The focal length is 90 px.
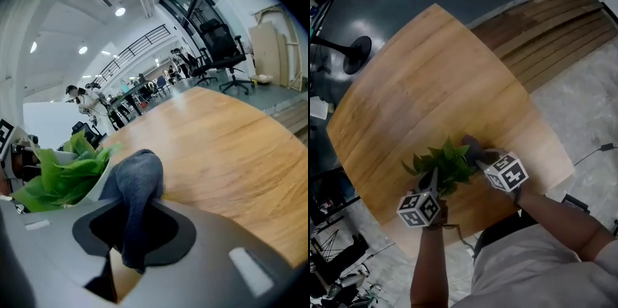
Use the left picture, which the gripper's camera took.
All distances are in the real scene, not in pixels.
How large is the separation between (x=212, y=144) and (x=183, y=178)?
0.312 ft

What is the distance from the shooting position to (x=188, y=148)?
208 mm

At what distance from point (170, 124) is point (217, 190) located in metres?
0.286

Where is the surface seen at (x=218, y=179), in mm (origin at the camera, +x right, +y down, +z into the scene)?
(100, 38, 126)

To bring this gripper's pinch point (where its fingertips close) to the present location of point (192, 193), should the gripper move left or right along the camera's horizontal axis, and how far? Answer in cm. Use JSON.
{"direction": "right", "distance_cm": 8.5}

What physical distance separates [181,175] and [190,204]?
2.16 inches

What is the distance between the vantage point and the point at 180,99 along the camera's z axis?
0.512 m

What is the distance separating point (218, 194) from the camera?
11.0 cm

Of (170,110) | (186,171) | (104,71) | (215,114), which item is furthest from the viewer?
(104,71)

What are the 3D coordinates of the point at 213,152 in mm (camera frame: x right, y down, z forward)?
(116, -4, 165)

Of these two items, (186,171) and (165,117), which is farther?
(165,117)

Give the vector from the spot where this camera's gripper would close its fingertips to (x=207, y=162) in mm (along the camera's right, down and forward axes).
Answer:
(121, -35, 52)

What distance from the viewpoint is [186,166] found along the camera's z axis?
0.576 feet

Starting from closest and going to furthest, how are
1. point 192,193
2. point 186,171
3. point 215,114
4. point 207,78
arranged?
point 192,193, point 186,171, point 215,114, point 207,78

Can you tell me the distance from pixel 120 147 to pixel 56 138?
3693 millimetres

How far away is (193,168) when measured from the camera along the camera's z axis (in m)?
0.165

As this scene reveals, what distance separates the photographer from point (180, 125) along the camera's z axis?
302 mm

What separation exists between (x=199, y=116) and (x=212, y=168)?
204mm

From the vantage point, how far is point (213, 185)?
0.124 metres

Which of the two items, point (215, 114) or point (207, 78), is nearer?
point (215, 114)

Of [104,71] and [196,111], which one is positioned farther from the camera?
[104,71]

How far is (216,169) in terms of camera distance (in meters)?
0.138

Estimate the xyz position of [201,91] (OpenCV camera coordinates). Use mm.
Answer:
(273, -339, 427)

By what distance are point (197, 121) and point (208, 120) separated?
1.37 inches

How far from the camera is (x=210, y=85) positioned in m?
1.767

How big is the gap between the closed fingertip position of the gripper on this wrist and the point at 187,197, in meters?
0.084
